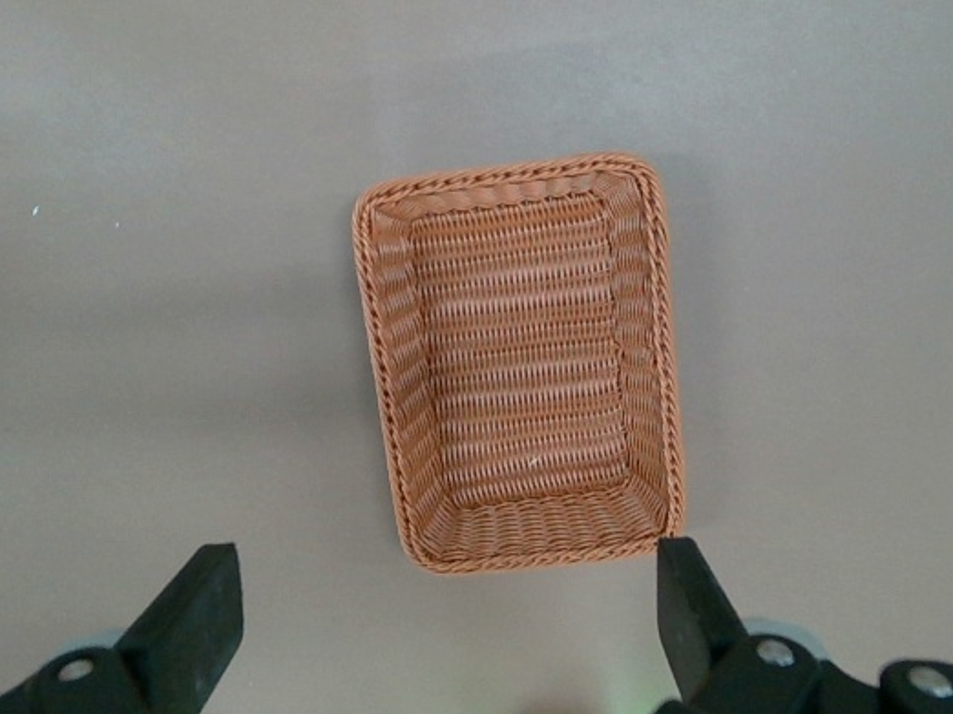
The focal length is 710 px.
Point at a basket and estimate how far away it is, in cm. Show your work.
Location: (515, 287)
Edge pixels: (501, 167), (551, 562)
Size in the image = sqrt((551 - 501)**2 + (562 - 167)**2) = 398 px
Actual size ~ 33.8 cm
Depth = focal length * actual size / size in the image = 710 * 33.8 / 398 = 60.3 cm
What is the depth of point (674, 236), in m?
0.603
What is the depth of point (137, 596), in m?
0.684
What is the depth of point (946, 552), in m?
0.648
